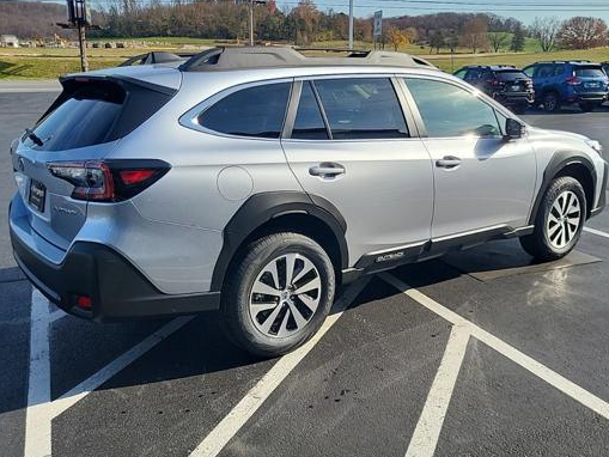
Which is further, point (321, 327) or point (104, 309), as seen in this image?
point (321, 327)

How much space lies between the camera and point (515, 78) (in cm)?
1991

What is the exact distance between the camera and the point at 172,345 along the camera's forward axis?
3.73 metres

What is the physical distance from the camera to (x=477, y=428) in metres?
2.80

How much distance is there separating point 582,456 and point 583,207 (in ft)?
10.2

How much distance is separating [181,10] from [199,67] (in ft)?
242

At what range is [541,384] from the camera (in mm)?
3174

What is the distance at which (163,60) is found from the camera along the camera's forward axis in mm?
3810

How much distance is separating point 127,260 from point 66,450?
0.94 metres

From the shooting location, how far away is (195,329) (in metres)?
3.94

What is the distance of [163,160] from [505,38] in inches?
3073

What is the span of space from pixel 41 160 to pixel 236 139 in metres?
1.12

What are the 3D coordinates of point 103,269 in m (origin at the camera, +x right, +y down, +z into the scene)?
(-1.02, 0.21, 2.85)

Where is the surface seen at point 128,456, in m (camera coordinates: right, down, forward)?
(-0.83, 1.07, 2.66)

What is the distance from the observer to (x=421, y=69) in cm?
415

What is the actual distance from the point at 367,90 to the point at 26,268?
8.11ft

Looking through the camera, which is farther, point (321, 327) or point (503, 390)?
point (321, 327)

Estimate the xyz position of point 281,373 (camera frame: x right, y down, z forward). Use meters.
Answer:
(-0.13, 0.87, 3.35)

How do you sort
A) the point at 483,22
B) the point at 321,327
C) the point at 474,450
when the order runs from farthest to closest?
the point at 483,22, the point at 321,327, the point at 474,450

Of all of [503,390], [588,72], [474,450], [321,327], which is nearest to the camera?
[474,450]

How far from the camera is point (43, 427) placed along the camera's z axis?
2.88 metres

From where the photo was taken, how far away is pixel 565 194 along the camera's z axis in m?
4.92

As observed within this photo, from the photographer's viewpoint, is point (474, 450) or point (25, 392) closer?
point (474, 450)
